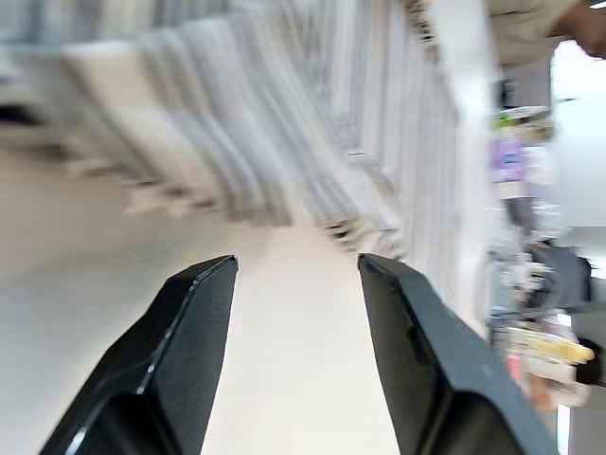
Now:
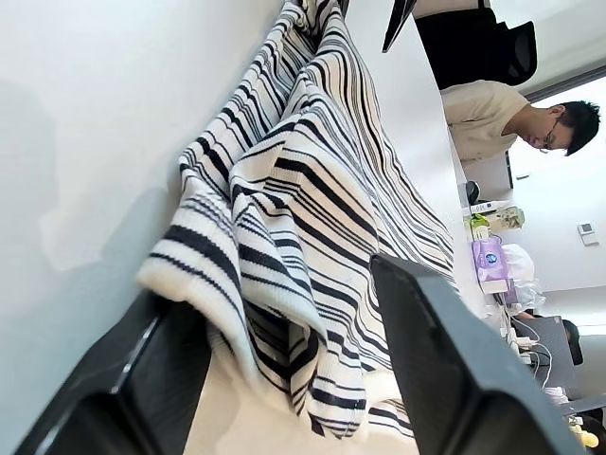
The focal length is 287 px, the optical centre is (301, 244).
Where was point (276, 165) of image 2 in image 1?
out of view
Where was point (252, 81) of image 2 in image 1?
out of view
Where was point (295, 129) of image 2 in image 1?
out of view
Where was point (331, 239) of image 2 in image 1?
out of view
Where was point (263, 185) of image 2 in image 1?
out of view
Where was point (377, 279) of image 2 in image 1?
on the gripper
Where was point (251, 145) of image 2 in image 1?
out of view
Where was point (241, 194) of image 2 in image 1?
out of view
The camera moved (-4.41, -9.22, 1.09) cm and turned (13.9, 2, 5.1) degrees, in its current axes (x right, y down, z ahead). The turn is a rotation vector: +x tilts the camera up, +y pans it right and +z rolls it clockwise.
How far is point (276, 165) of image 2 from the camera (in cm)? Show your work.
Same point in image 1: out of view, so can't triangulate
Depth: about 11.2 cm
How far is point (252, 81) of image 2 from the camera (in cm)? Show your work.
Same point in image 1: out of view, so can't triangulate
Depth: about 13.5 cm
